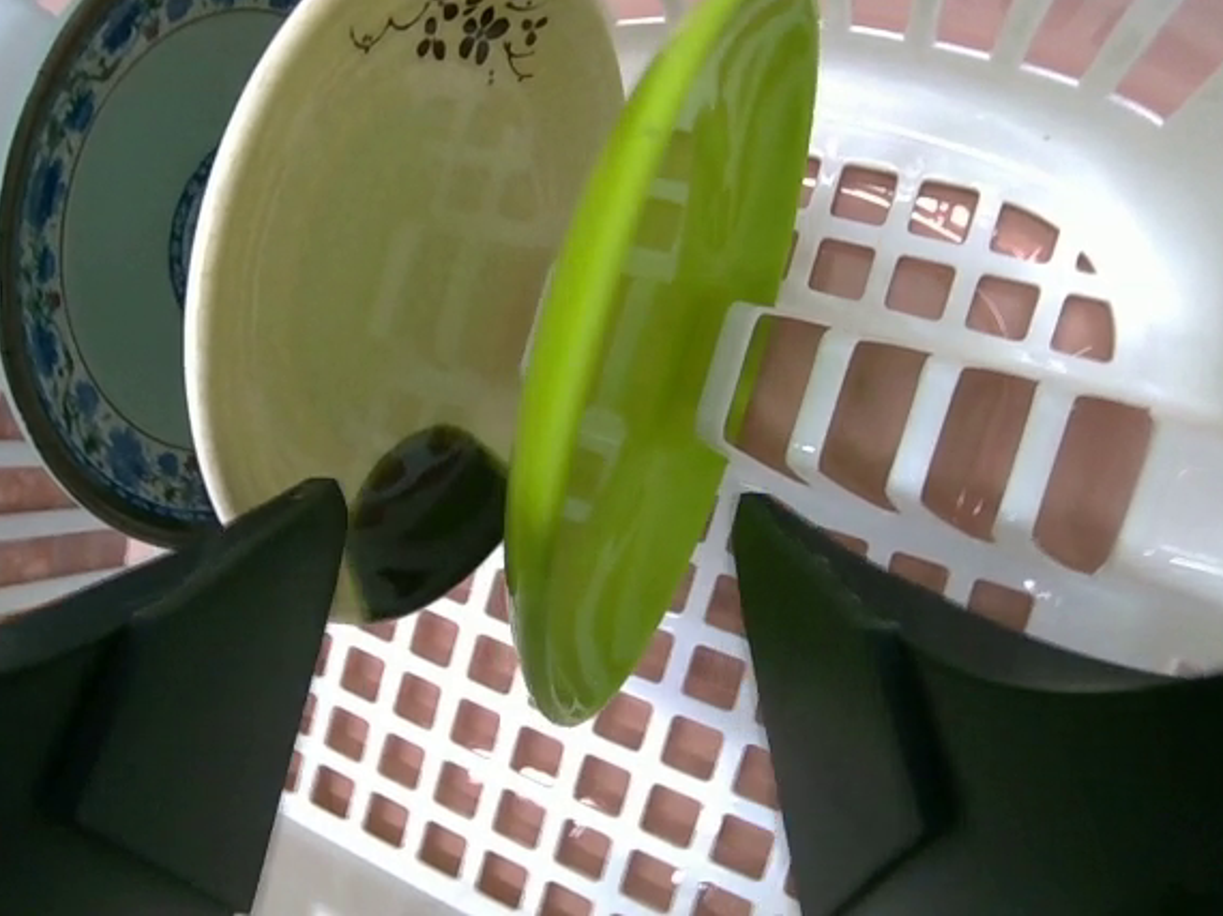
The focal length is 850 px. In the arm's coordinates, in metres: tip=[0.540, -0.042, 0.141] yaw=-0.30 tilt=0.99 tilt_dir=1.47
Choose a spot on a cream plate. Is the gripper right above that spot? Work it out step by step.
Cream plate: at (423, 121)
Where the gripper would land: (652, 491)
Offset right in the image ≈ -0.028 m
Offset up in the image ≈ 0.077 m
Image right, in the arm's axes = (cos(yaw), sin(yaw)) = (cos(-0.30), sin(-0.30)) = (0.955, -0.296)
Image up, in the arm's axes = (-sin(yaw), cos(yaw)) = (0.296, 0.955)
Move = offset right × image right + offset up × image up = -0.028 × (0.955, -0.296) + 0.077 × (0.296, 0.955) = (-0.004, 0.082) m
Target = tip + move = (0.540, -0.042) + (-0.004, 0.082) = (0.536, 0.040) m
Distance to move = √((-0.004)² + 0.082²) = 0.082 m
Lined up (within 0.02 m)? 0.082 ≥ 0.02, so no
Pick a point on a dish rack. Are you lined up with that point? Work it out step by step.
Dish rack: at (1024, 245)
Where the gripper would land: (652, 491)
Offset right in the image ≈ 0.103 m
Offset up in the image ≈ 0.066 m
Image right, in the arm's axes = (cos(yaw), sin(yaw)) = (cos(-0.30), sin(-0.30)) = (0.955, -0.296)
Image up, in the arm's axes = (-sin(yaw), cos(yaw)) = (0.296, 0.955)
Move = offset right × image right + offset up × image up = 0.103 × (0.955, -0.296) + 0.066 × (0.296, 0.955) = (0.118, 0.033) m
Target = tip + move = (0.540, -0.042) + (0.118, 0.033) = (0.658, -0.009) m
Distance to move = √(0.118² + 0.033²) = 0.123 m
Lined up (within 0.02 m)? 0.123 ≥ 0.02, so no
